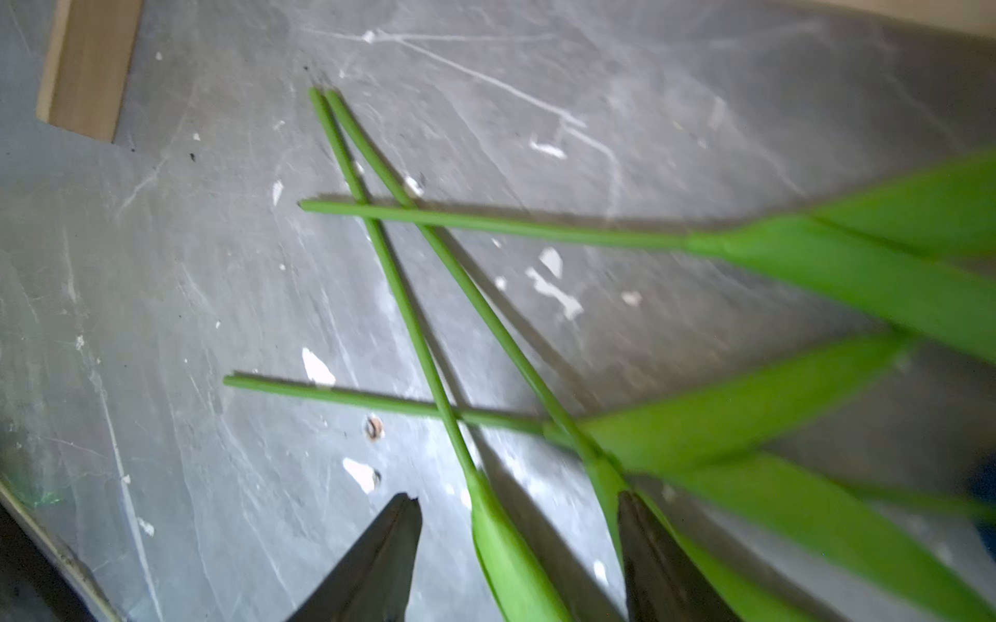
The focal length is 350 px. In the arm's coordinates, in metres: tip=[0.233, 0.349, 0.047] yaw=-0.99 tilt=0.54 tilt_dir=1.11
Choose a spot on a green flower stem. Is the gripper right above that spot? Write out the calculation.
Green flower stem: at (648, 240)
Spot straight below the gripper: (541, 456)
Gap right in the picture ≈ 0.037 m
Gap up in the picture ≈ 0.074 m
Picture right, in the arm's axes = (cos(yaw), sin(yaw)) = (cos(-0.99), sin(-0.99)) = (0.549, -0.836)
Picture up, in the arm's axes = (-sin(yaw), cos(yaw)) = (0.836, 0.549)
Move = gap right * picture right + gap up * picture up = 0.037 * (0.549, -0.836) + 0.074 * (0.836, 0.549) = (0.082, 0.010) m
New position = tip + move = (0.233, 0.349) + (0.082, 0.010) = (0.315, 0.359) m
Length of the move = sqrt(0.082^2 + 0.010^2) = 0.083 m
Lined up (within 0.02 m)? 0.083 >= 0.02, so no
